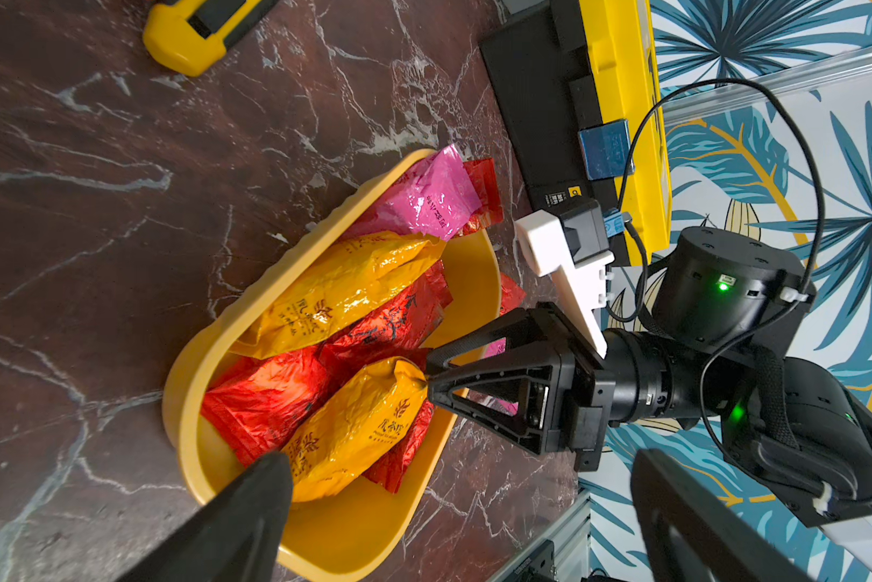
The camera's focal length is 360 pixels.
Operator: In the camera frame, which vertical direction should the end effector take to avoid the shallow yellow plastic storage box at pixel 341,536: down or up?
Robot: Up.
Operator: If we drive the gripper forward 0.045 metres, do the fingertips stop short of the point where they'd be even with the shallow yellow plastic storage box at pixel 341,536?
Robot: Yes.
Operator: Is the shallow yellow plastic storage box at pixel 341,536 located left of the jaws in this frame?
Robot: Yes.
